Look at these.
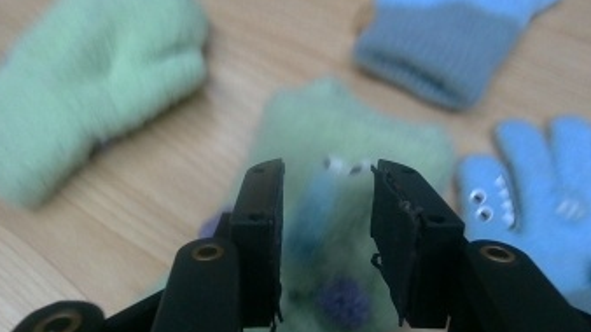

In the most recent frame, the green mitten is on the left.
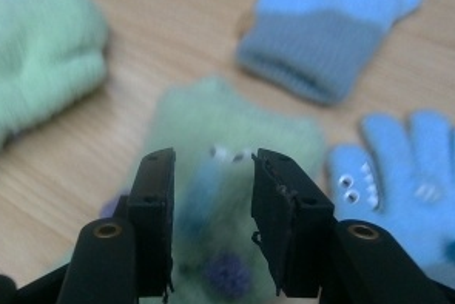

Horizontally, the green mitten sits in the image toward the left.
